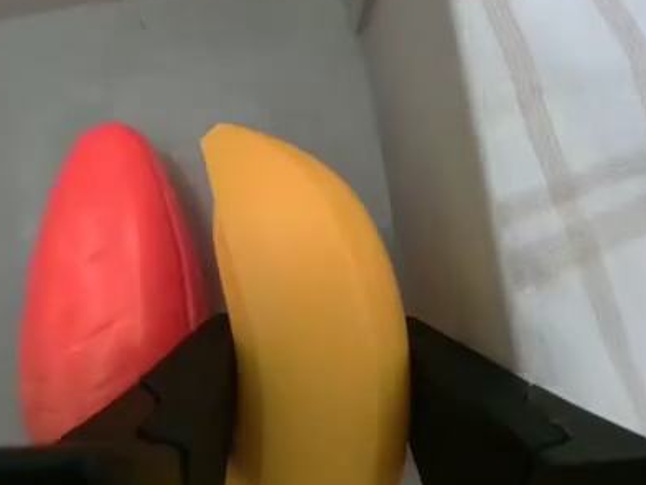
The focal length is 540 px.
The z-distance from the camera to the carrot at pixel (109, 273) is 100mm.
Of the banana at pixel (313, 347) and point (369, 23), the one farther from the camera is point (369, 23).
The range from the camera to the cloth at pixel (635, 183) is 118mm.
The camera sees point (220, 470) at a depth of 76mm.
The camera depth at point (61, 264) is 101mm.
Seen from the camera, point (104, 319) lies at a depth of 98mm.
From the viewpoint of this photo, point (597, 388) is 117mm away.
Weighing point (313, 339) against point (226, 103) for camera distance, the nearer is point (313, 339).
